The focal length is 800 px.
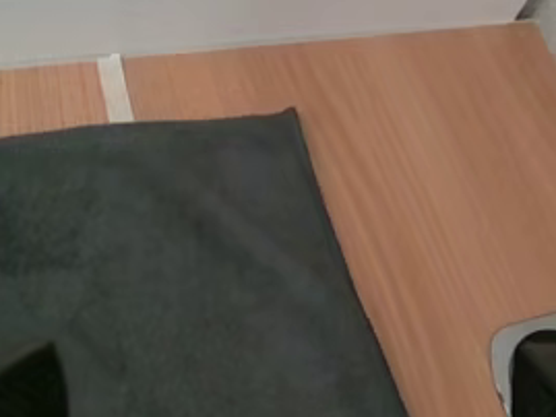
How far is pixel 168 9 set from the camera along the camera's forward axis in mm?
389

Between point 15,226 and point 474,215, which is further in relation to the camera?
point 474,215

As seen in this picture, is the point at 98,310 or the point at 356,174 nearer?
the point at 98,310

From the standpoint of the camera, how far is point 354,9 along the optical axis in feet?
1.396

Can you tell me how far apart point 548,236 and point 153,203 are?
0.203m

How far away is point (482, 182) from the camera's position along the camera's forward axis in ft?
1.378

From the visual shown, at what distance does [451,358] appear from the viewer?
37.0 cm

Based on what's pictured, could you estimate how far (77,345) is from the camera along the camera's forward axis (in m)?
0.342

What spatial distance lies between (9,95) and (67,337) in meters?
0.123

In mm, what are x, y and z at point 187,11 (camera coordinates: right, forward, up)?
(-44, 394, 97)

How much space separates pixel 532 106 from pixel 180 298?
0.764ft

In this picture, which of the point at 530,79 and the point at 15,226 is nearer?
the point at 15,226

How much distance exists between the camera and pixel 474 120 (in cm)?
43.8

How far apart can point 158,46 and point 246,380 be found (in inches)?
6.87

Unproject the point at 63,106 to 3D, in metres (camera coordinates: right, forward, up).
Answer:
(-0.101, 0.393, 0.049)

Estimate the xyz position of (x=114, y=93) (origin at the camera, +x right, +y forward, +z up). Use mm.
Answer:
(-79, 402, 57)

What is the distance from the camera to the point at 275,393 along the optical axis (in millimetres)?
347

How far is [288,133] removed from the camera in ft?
1.343

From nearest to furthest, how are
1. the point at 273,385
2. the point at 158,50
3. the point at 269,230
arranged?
the point at 273,385 → the point at 269,230 → the point at 158,50

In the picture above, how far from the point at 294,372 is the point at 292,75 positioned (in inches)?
6.33

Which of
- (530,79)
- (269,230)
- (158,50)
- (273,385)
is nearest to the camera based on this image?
(273,385)

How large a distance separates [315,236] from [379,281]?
0.037 metres

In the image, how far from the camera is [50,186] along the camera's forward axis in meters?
0.372
